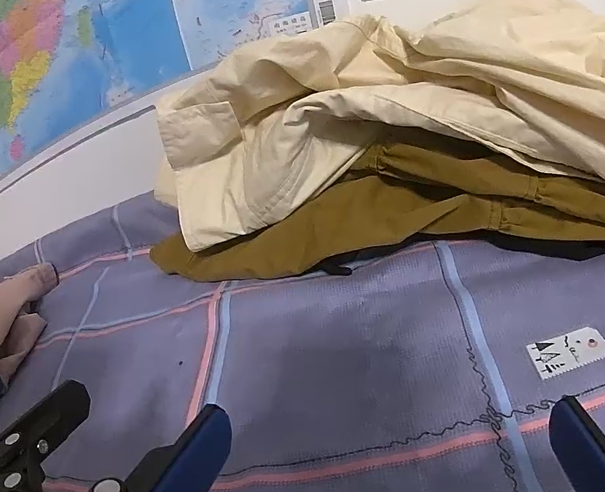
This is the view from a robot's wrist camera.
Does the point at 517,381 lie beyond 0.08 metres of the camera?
yep
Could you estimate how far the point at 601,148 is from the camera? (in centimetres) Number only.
17.9
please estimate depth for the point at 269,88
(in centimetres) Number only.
26.9
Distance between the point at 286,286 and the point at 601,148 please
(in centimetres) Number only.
22.8
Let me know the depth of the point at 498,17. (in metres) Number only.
0.275
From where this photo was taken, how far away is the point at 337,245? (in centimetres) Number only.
26.8
